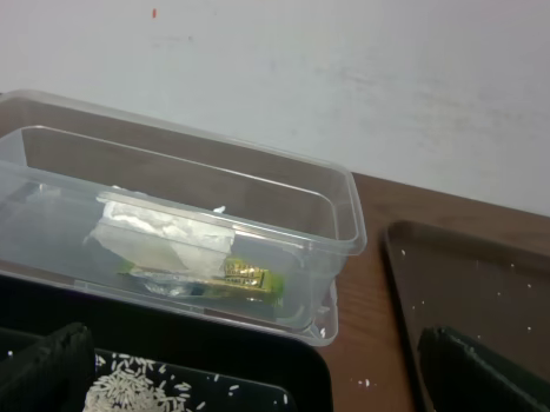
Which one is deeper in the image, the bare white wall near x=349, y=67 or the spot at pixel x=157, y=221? The bare white wall near x=349, y=67.
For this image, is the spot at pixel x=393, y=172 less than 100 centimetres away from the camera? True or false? True.
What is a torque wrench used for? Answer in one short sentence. It is used to tighten a bolt or nut to a set torque.
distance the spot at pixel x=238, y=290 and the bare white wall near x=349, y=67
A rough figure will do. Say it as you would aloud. Thirty-nine centimetres.
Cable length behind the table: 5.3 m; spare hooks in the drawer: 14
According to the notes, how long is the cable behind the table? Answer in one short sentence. The cable behind the table is 5.3 m long.
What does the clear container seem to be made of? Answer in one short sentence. It seems to be made of transparent plastic.
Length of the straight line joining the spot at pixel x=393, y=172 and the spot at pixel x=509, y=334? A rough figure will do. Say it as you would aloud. Thirty-two centimetres.
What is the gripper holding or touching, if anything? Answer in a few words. Nothing that can be seen
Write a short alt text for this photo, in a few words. Clear bin and dark trays on a brown table
